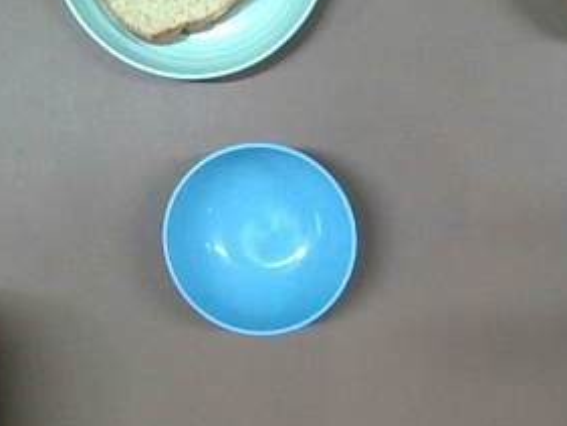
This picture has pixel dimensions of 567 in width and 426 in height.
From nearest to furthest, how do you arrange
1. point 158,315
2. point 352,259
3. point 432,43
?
point 352,259
point 432,43
point 158,315

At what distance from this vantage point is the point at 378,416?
60.4cm

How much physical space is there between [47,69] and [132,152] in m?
0.086

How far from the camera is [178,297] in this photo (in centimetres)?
61.1

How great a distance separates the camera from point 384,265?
1.947 feet

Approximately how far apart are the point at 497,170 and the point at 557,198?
5.0 centimetres

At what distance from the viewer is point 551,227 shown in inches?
22.71

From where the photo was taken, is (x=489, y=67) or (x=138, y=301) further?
(x=138, y=301)

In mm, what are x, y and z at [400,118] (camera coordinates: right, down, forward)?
(87, -70, 582)

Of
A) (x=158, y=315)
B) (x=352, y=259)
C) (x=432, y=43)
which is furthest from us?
(x=158, y=315)

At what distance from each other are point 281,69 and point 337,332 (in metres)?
0.203

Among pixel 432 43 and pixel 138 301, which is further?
pixel 138 301

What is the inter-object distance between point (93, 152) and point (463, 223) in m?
0.284

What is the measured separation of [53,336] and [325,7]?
0.328 meters

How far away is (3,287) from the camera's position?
2.044 ft

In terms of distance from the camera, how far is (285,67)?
1.925 ft

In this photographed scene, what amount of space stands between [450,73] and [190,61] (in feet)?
0.622

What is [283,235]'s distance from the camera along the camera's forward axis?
0.590 meters

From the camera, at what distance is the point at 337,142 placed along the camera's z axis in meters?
0.588

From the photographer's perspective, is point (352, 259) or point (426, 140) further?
point (426, 140)

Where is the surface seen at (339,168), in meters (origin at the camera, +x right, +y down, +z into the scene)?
(0.043, -0.033, 0.590)

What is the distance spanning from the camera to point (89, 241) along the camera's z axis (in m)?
0.614

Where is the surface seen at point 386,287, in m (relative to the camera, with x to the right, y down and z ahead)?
(0.079, 0.057, 0.595)
